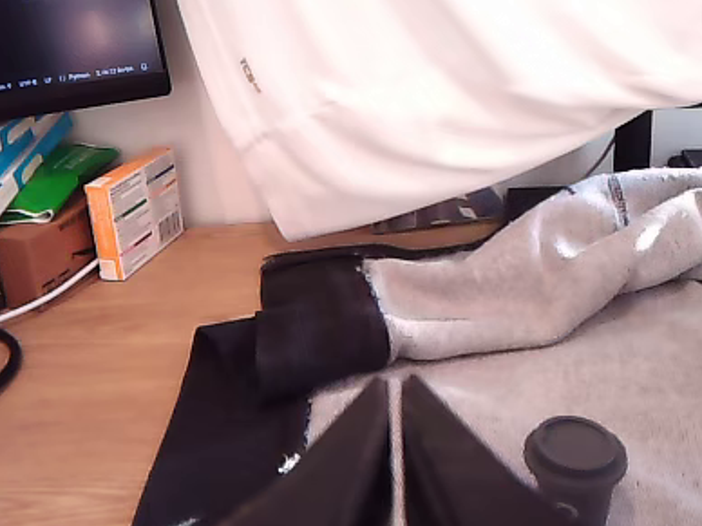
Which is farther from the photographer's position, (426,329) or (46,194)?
(46,194)

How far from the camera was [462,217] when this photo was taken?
58.3 cm

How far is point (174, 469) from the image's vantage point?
38.2 cm

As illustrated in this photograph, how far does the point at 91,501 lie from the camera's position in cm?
37.7

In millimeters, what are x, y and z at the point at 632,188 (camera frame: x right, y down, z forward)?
(178, -47, 515)

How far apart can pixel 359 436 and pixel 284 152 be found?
1.417 ft

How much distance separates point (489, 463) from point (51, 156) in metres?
0.590

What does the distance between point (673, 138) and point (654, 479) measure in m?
0.277

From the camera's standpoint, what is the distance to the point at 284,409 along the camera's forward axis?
1.359ft

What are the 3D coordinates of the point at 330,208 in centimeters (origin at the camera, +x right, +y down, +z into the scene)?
(-1.4, -3.6, 53.9)

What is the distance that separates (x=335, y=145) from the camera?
0.516m

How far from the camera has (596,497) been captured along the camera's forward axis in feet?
0.988

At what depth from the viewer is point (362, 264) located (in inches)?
20.19

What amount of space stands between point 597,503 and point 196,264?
0.371 meters

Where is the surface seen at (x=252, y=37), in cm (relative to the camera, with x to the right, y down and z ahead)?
(-6.2, -14.2, 50.6)

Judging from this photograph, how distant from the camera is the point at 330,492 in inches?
3.74

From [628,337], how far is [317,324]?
0.168 m

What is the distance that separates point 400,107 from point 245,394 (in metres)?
0.197

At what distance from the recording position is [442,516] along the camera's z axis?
0.295ft
